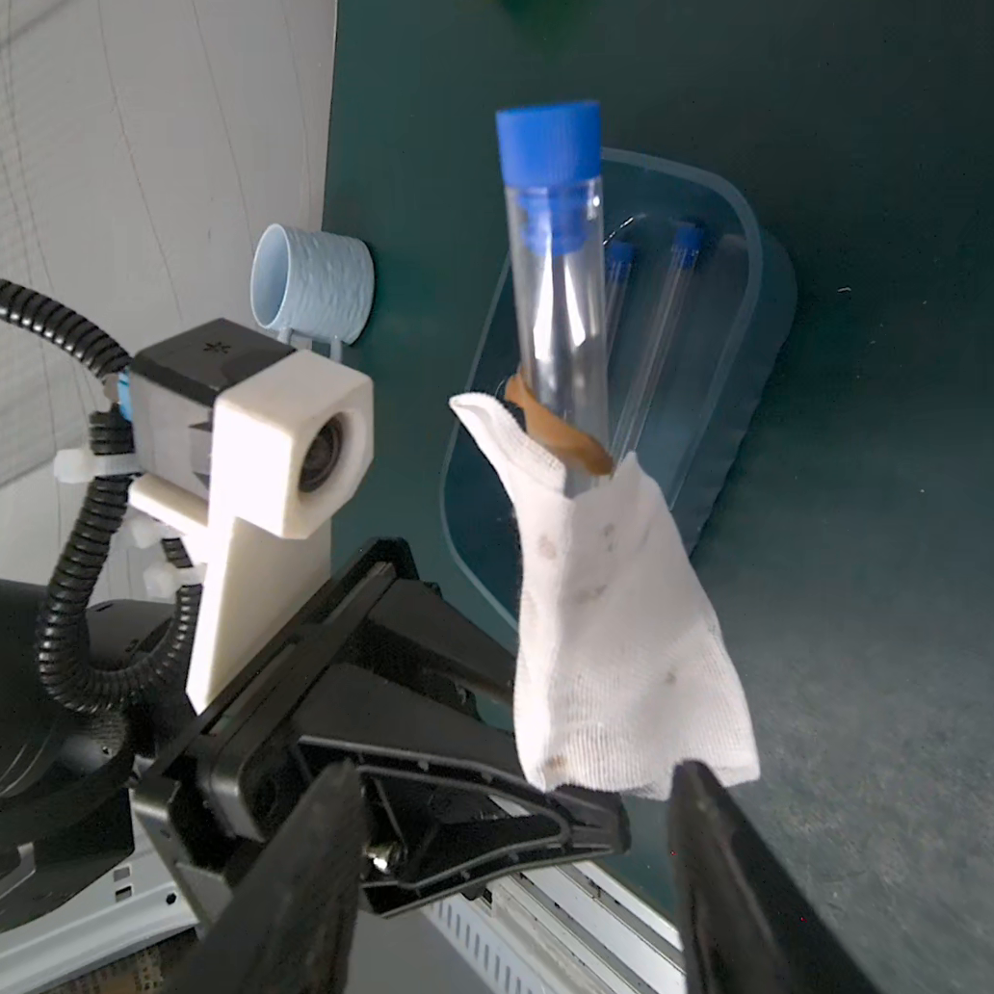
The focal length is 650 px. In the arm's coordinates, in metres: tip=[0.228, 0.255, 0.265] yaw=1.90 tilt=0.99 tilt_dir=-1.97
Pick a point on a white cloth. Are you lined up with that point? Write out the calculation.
White cloth: at (613, 740)
Going straight down, the gripper lands at: (731, 734)
Error right in the picture: about -0.011 m
Error up in the picture: about 0.001 m
Picture right, in the arm's axes = (cos(yaw), sin(yaw)) = (cos(1.90), sin(1.90)) = (-0.323, 0.946)
Picture up, in the arm's axes = (-sin(yaw), cos(yaw)) = (-0.946, -0.323)
Move = error right * picture right + error up * picture up = -0.011 * (-0.323, 0.946) + 0.001 * (-0.946, -0.323) = (0.003, -0.011) m
Goal = tip + move = (0.228, 0.255) + (0.003, -0.011) = (0.231, 0.244) m
Length of the move = sqrt(0.003^2 + (-0.011)^2) = 0.011 m
Lined up (within 0.02 m)? 0.011 < 0.02, so yes
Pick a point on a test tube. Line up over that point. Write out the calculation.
Test tube: at (549, 138)
Going straight down, the gripper lands at: (731, 734)
Error right in the picture: about 0.008 m, ignoring height (the point only appears left of the landing spot because of the viewpoint)
Error up in the picture: about 0.092 m
Picture right, in the arm's axes = (cos(yaw), sin(yaw)) = (cos(1.90), sin(1.90)) = (-0.323, 0.946)
Picture up, in the arm's axes = (-sin(yaw), cos(yaw)) = (-0.946, -0.323)
Move = error right * picture right + error up * picture up = 0.008 * (-0.323, 0.946) + 0.092 * (-0.946, -0.323) = (-0.090, -0.022) m
Goal = tip + move = (0.228, 0.255) + (-0.090, -0.022) = (0.138, 0.233) m
Length of the move = sqrt((-0.090)^2 + (-0.022)^2) = 0.093 m
Already lined up (within 0.02 m)? 0.093 >= 0.02, so no
